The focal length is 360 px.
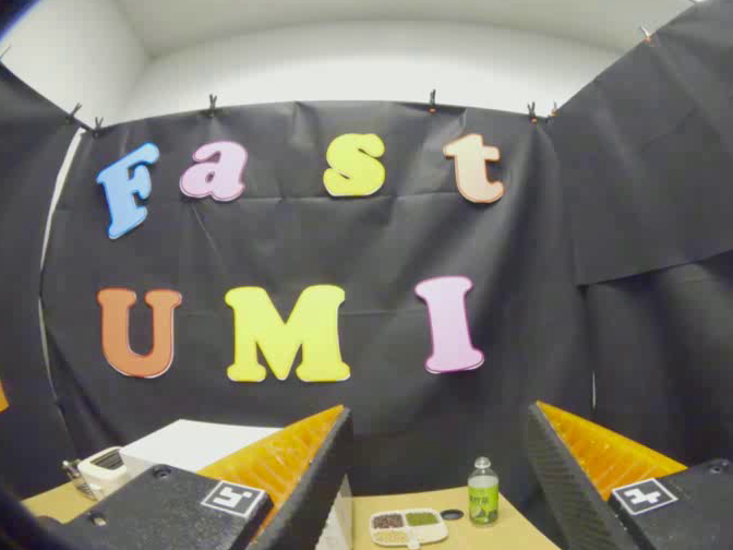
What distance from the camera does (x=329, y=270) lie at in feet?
3.233

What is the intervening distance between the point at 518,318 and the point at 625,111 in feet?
2.589

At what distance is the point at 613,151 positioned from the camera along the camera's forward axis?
0.759 meters

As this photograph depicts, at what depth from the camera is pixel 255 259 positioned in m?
0.967

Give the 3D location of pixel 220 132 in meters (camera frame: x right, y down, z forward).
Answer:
(-0.499, -0.515, 0.980)

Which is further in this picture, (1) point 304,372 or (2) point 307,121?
(2) point 307,121

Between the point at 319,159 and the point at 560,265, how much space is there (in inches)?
33.07

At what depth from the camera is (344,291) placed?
3.203 ft

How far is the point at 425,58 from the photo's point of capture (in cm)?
130.1

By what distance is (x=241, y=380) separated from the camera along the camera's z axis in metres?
0.902

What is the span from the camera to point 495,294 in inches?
36.99

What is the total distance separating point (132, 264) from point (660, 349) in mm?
1458

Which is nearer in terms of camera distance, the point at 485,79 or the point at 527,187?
the point at 527,187

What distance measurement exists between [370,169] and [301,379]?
738 mm

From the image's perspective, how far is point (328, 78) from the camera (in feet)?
3.769

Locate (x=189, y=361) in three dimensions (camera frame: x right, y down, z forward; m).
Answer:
(-0.523, 0.277, 0.884)

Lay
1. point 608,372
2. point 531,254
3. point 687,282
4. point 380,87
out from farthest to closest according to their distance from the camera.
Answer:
1. point 380,87
2. point 531,254
3. point 608,372
4. point 687,282

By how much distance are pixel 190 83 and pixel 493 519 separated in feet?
5.738

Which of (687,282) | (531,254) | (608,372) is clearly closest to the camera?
(687,282)

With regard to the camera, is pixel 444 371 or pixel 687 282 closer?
pixel 687 282

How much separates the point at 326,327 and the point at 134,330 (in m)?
0.597

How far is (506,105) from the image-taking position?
3.866ft

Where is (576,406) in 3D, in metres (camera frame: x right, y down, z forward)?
(0.603, 0.454, 0.824)
